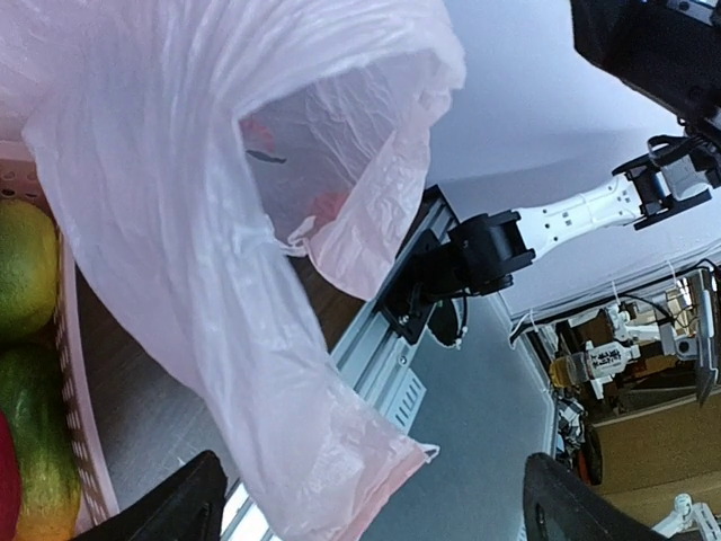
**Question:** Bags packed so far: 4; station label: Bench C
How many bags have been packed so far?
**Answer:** Four bags have been packed so far.

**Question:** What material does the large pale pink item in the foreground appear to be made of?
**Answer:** Thin plastic film

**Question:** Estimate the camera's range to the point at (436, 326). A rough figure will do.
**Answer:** about 49 centimeters

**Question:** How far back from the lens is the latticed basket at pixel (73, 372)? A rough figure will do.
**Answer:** about 12 centimeters

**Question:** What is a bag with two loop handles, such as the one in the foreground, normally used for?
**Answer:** It is normally used for carrying groceries or other goods.

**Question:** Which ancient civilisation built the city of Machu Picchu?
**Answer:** The Inca civilisation

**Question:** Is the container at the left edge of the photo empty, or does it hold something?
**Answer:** It holds items

